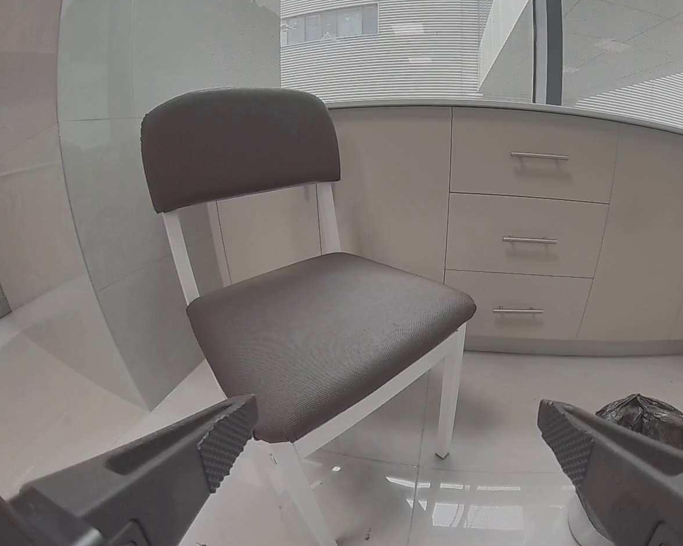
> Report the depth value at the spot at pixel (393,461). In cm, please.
65.5 centimeters or so.
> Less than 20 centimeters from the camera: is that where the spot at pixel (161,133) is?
No
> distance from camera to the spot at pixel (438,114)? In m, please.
Roughly 0.671 meters.
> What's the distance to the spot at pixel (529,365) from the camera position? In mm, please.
It's about 873 millimeters away.
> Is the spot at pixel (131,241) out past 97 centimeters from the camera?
No
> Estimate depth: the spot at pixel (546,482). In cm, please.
51.3 centimeters, roughly.
